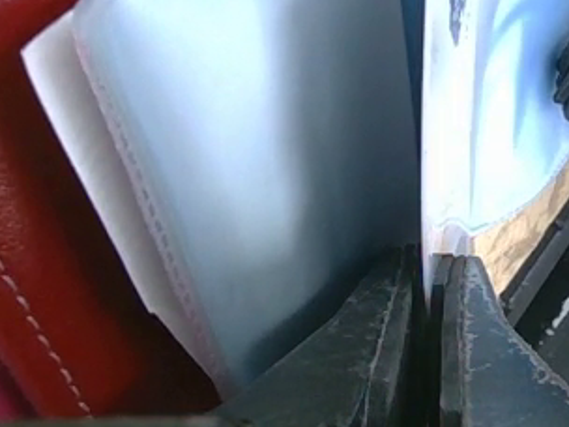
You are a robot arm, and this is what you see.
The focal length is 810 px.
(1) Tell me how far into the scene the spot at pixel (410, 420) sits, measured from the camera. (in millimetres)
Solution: The camera is separated from the spot at pixel (410, 420) by 109 mm.
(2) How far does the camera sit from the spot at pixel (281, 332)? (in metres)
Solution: Seen from the camera, the spot at pixel (281, 332) lies at a depth of 0.125 m.
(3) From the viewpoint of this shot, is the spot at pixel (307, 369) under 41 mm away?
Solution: No
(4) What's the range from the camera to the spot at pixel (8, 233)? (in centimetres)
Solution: The spot at pixel (8, 233) lies at roughly 9.5 cm from the camera.
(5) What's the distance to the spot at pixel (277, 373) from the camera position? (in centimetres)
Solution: In camera coordinates, the spot at pixel (277, 373) has a depth of 9.3 cm.
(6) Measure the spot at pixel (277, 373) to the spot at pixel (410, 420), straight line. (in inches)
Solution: Straight-line distance, the spot at pixel (277, 373) to the spot at pixel (410, 420): 1.0 in.
